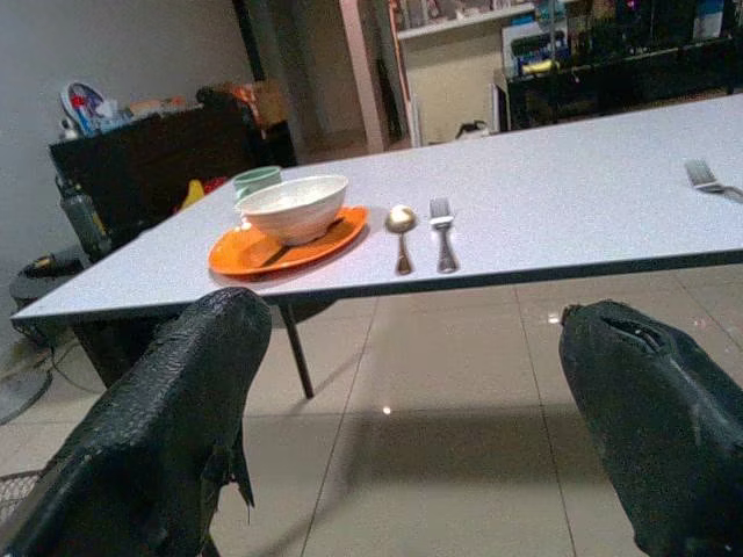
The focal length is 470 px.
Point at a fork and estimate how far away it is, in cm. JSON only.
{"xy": [442, 228], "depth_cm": 57.3}
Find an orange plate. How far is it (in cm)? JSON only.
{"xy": [232, 252], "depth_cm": 61.6}
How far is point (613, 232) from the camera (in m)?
0.477
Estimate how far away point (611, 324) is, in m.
0.085
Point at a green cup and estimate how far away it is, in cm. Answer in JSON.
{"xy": [258, 181], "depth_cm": 73.0}
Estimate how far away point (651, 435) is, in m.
0.071
